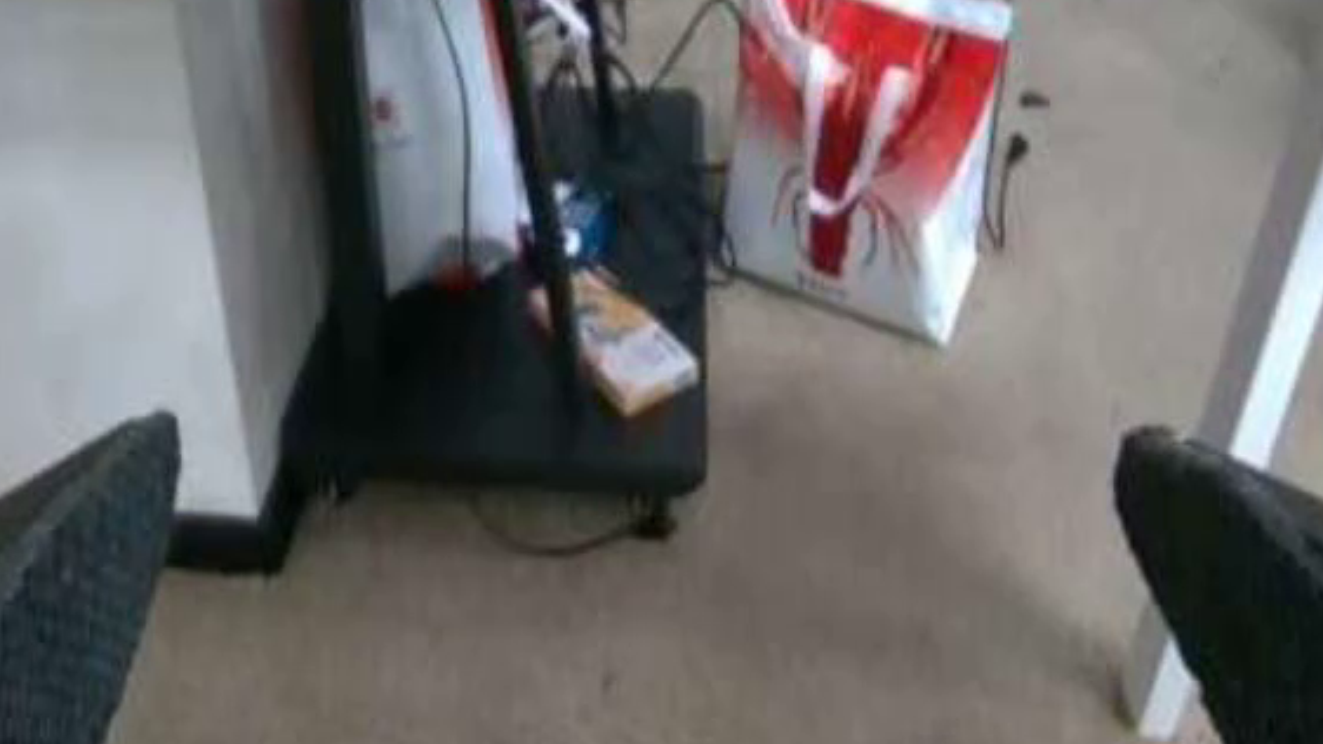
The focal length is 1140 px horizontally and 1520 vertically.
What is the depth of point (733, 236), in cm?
140.0
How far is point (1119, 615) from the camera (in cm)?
103.7
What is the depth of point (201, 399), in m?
1.015
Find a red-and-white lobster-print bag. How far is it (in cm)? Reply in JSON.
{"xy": [874, 41], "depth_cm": 123.1}
